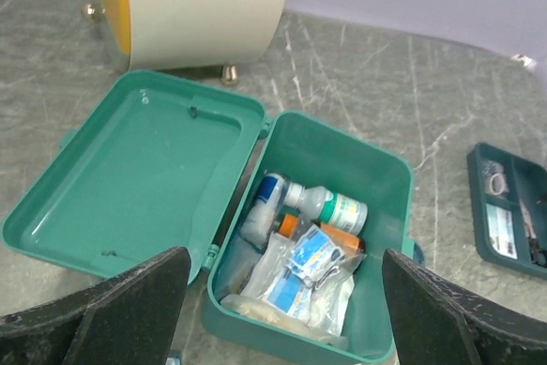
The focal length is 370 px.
Q: What is the forward (approach-axis) distance from the jaw tips to the medicine kit at x=141, y=181 (metres)? A rough figure will do. Reply in plain English.
A: The medicine kit at x=141, y=181 is 0.15 m ahead.
Q: What is the forward (approach-axis) distance from the jaw tips to the white bottle at x=336, y=209 (metres)? A rough figure will do. Reply in plain English.
A: The white bottle at x=336, y=209 is 0.20 m ahead.
Q: Identify whether the white bottle at x=336, y=209 is left or right of the gripper in the image. Reply in plain English.
A: Right, no doubt.
Q: how far left or right do the fingers have to go to be in line with the medicine kit at x=141, y=181
In metres, please. A rough figure will do. Reply in plain English.
A: Maybe 0.15 m left.
